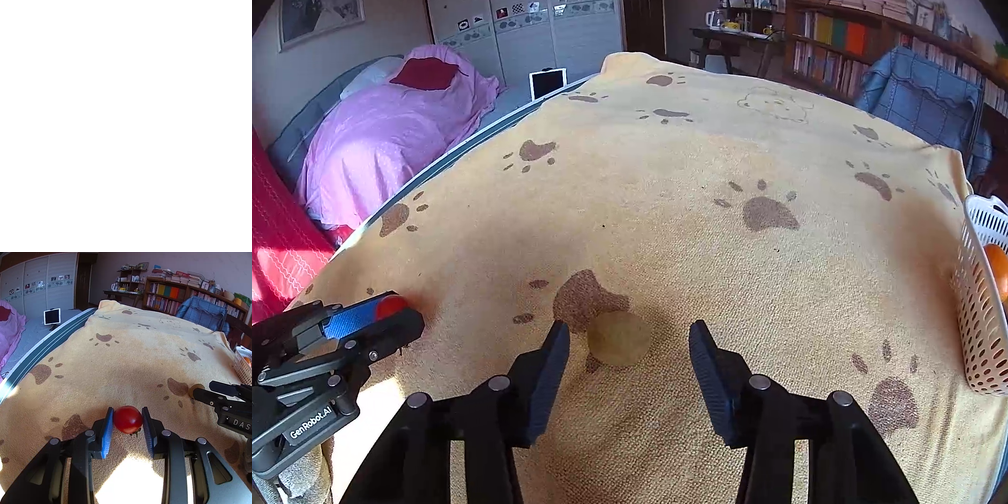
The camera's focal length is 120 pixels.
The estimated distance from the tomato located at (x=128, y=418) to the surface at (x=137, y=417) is 0.9 centimetres.
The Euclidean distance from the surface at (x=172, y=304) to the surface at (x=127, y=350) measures 172.7 centimetres.
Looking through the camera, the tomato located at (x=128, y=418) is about 10.5 centimetres away.
